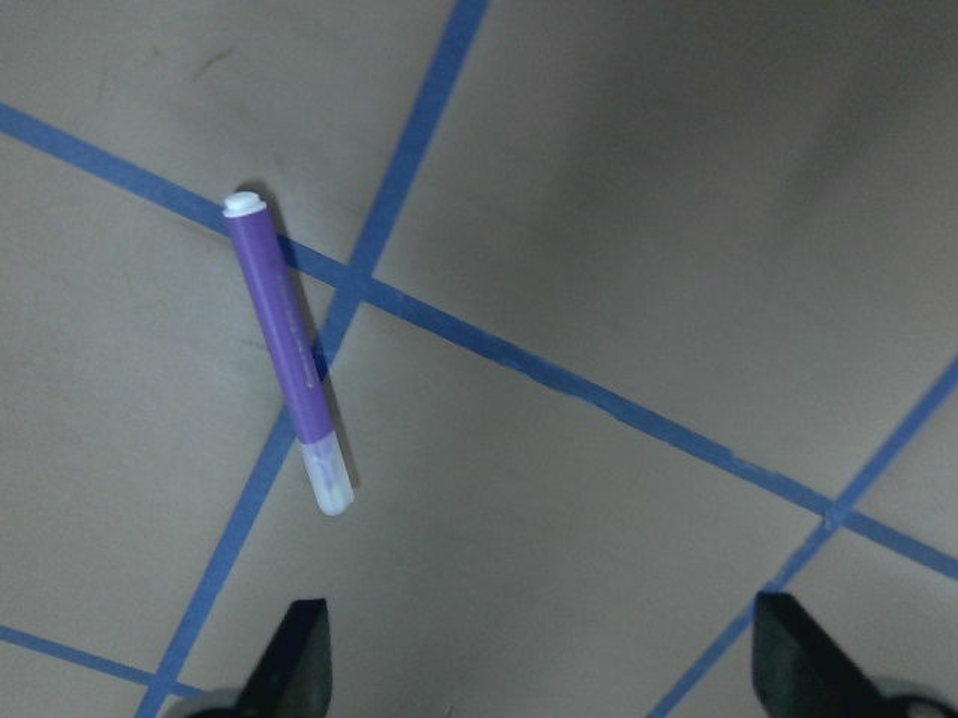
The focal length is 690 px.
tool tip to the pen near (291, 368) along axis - 11.4 centimeters
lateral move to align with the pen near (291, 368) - left 8.8 centimeters
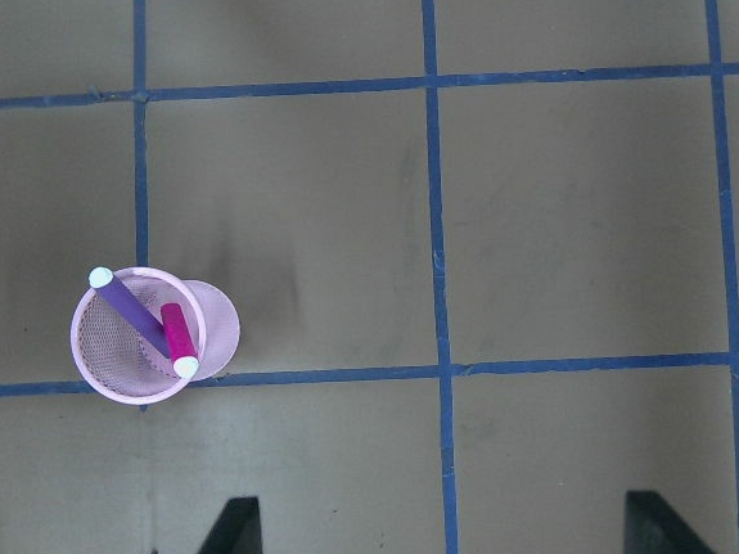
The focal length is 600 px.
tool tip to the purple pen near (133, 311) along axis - 22.6 centimeters
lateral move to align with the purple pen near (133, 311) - left 18.0 centimeters
